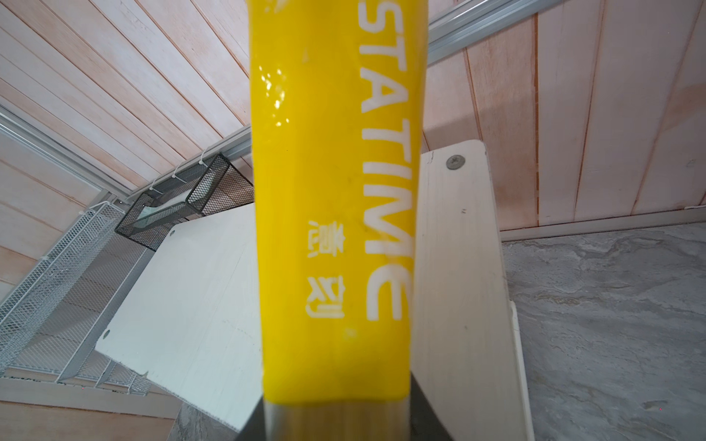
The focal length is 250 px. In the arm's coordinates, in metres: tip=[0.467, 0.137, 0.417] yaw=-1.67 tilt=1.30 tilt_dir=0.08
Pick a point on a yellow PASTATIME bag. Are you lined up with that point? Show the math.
Yellow PASTATIME bag: pixel (339, 56)
Spot straight below the gripper: (386, 384)
Error right in the picture ~ 0.047 m (as if seen from straight overhead; perspective puts the point's pixel left of the landing spot)
Error up in the picture ~ 0.034 m
Picture right, in the arm's axes = (cos(yaw), sin(yaw)) = (cos(-1.67), sin(-1.67)) = (-0.099, -0.995)
Picture up, in the arm's axes = (-sin(yaw), cos(yaw)) = (0.995, -0.099)
Move = error right * picture right + error up * picture up = 0.047 * (-0.099, -0.995) + 0.034 * (0.995, -0.099) = (0.029, -0.050) m
Target = tip + move = (0.467, 0.137) + (0.029, -0.050) = (0.496, 0.087) m
Distance to move = sqrt(0.029**2 + (-0.050)**2) = 0.058 m
Lined up (within 0.02 m)? 0.058 >= 0.02, so no
